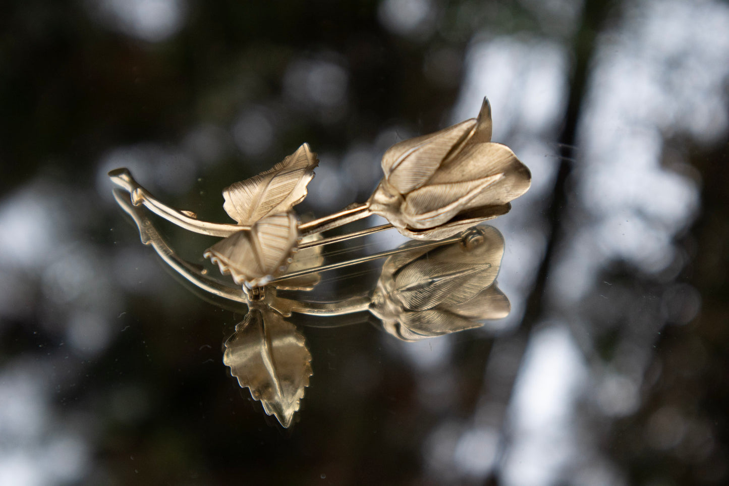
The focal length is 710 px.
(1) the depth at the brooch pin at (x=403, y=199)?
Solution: 3.8 inches
